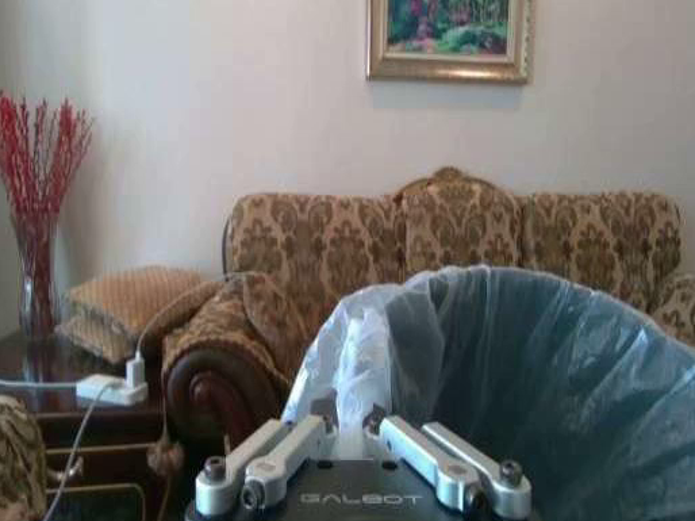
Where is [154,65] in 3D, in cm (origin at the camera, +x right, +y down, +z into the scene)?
(-88.2, -66.7, 196.7)

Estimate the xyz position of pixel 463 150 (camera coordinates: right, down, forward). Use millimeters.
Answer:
(570, -408, 2227)

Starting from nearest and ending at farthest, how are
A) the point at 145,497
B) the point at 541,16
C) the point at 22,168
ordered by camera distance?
the point at 145,497, the point at 22,168, the point at 541,16

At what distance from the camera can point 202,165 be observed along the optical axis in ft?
6.634

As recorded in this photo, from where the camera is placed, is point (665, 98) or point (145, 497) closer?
point (145, 497)

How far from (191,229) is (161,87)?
0.503 meters

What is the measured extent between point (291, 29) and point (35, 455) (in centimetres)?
171.3

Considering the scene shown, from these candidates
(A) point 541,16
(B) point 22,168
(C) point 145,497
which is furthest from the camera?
(A) point 541,16

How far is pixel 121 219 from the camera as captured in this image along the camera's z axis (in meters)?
1.973

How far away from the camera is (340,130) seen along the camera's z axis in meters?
2.123

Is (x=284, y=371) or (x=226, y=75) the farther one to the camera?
(x=226, y=75)

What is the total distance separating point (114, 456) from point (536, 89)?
2.205m

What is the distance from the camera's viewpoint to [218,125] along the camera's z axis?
6.646 feet

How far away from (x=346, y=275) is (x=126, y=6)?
52.99 inches

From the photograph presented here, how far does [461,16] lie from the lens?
216.0 centimetres

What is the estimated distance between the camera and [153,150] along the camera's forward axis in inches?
78.08

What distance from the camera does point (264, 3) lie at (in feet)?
6.653

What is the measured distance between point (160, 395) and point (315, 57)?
1354 mm

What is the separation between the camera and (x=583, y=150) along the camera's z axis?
7.619ft

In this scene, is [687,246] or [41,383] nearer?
[41,383]

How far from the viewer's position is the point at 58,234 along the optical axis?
76.11 inches

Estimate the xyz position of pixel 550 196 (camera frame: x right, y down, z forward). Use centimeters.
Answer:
(92.4, -21.7, 205.8)

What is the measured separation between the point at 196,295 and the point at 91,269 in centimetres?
65.3
